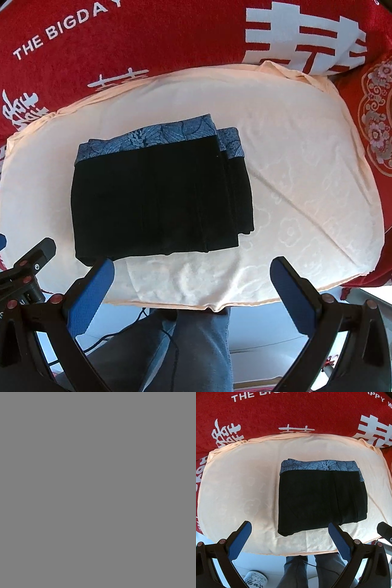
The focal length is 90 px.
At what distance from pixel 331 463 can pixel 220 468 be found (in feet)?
1.672

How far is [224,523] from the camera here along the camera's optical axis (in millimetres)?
298

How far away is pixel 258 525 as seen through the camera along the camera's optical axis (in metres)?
0.304

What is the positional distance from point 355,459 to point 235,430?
582 mm

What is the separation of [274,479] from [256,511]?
0.140 meters

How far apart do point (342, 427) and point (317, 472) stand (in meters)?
0.300

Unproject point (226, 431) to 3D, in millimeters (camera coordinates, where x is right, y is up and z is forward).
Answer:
(-324, 294, 293)

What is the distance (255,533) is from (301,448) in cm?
39.9

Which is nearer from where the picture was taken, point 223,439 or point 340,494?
point 340,494

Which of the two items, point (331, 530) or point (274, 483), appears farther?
point (274, 483)

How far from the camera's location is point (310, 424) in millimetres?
321

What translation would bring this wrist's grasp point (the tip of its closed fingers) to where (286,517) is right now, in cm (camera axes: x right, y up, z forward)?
(-1.3, -3.0, 10.6)

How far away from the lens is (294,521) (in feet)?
0.748

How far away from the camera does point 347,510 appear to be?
0.713 feet

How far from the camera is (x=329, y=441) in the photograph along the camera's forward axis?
376 mm

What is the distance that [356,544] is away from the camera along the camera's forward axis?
5.8 centimetres

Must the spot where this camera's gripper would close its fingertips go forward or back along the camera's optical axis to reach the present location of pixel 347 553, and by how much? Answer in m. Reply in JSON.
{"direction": "back", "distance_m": 0.071}

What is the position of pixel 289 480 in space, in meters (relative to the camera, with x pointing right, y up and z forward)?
(-0.013, 0.025, 0.253)

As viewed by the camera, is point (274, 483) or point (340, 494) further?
point (274, 483)

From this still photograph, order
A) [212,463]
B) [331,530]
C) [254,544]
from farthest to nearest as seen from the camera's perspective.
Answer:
1. [212,463]
2. [254,544]
3. [331,530]

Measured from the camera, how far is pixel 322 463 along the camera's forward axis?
25.4cm

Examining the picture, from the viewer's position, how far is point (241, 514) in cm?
30.9

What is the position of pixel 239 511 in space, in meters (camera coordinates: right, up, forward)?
(-0.215, -0.084, 0.312)

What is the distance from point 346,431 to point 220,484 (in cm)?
66.3

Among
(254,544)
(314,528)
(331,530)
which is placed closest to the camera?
(331,530)

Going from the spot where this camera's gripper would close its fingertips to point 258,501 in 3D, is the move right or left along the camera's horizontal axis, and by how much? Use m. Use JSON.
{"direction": "left", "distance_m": 0.126}

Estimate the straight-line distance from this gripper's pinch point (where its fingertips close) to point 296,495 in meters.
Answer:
0.119
